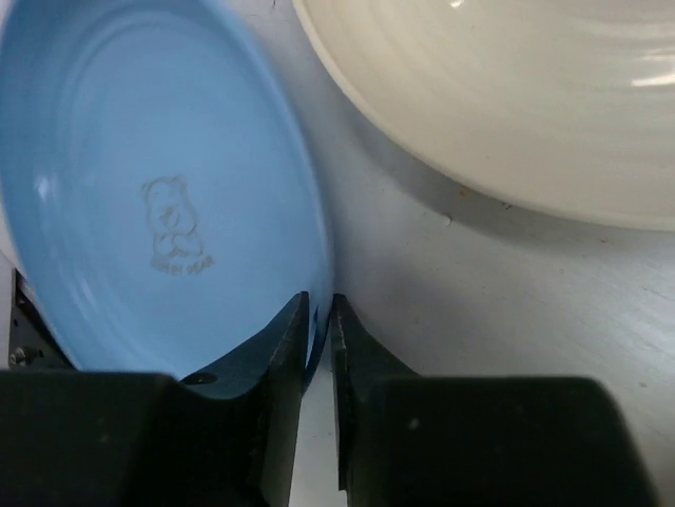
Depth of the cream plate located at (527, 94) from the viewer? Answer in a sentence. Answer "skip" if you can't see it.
The cream plate located at (527, 94) has a depth from the camera of 109 mm.
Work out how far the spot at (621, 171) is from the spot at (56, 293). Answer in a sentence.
In the real scene, the spot at (621, 171) and the spot at (56, 293) are separated by 253 mm, point to point.
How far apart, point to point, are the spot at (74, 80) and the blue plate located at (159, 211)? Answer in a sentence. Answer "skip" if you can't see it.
The Euclidean distance from the spot at (74, 80) to the blue plate located at (159, 211) measures 76 mm.
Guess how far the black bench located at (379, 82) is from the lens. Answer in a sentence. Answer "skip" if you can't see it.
skip
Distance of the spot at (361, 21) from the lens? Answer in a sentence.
The depth at the spot at (361, 21) is 117 mm.
